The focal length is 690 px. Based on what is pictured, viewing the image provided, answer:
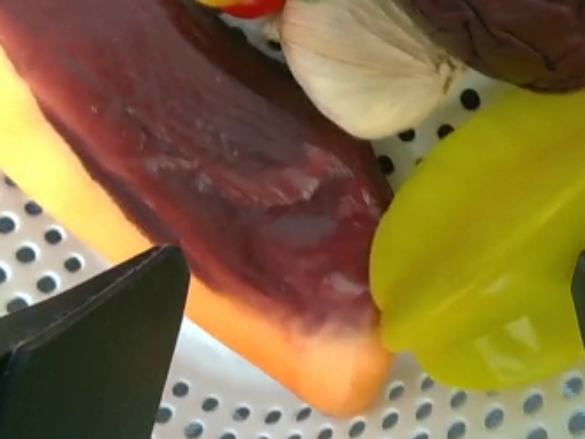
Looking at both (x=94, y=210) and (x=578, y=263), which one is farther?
(x=94, y=210)

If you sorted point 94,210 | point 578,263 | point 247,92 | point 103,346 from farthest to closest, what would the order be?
point 94,210
point 247,92
point 578,263
point 103,346

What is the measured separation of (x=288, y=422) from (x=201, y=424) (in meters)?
0.027

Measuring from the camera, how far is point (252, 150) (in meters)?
0.194

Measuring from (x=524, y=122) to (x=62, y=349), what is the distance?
0.107 metres

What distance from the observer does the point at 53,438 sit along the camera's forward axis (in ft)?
0.319

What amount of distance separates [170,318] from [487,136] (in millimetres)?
81

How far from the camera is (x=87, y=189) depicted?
0.213m

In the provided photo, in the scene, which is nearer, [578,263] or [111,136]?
[578,263]

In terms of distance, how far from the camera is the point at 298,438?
0.207m

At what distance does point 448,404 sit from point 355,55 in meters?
0.097

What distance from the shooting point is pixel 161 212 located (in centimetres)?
20.9

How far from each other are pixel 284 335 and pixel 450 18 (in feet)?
0.348

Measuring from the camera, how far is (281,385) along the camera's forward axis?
0.746 feet

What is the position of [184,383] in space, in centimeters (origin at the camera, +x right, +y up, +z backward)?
(-3.4, -5.2, -23.0)

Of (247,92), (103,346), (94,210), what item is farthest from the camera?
(94,210)

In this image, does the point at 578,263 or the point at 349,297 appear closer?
the point at 578,263

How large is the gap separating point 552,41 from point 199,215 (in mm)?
117

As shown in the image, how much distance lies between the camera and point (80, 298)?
110mm

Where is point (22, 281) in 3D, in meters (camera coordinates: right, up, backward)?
(-0.080, -0.018, -0.221)

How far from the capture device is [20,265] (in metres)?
0.222

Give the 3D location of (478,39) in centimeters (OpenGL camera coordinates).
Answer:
(3.6, 3.5, -12.8)

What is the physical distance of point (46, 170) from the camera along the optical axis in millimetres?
213
